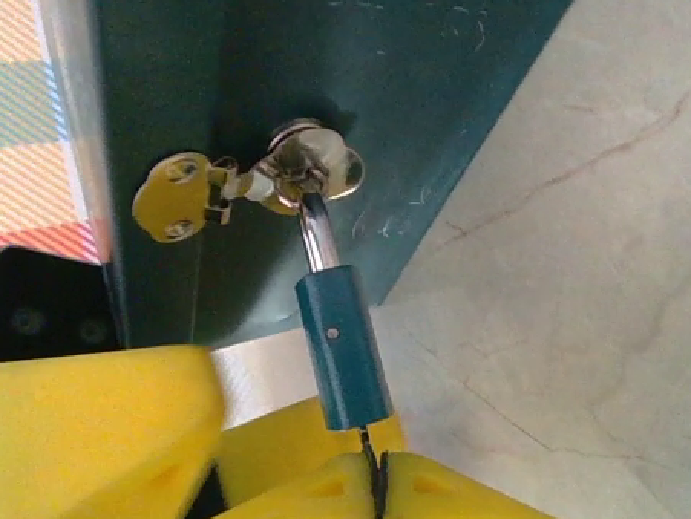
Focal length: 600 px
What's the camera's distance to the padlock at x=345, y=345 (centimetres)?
Maybe 10 centimetres.

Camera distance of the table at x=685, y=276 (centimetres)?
Roughly 9 centimetres from the viewpoint.

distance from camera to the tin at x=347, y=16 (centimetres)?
Its depth is about 8 centimetres.

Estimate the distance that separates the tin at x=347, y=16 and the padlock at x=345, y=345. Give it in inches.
Approximately 2 inches.

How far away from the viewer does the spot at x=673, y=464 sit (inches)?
The camera is 4 inches from the spot at x=673, y=464.

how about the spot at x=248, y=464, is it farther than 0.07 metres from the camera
yep

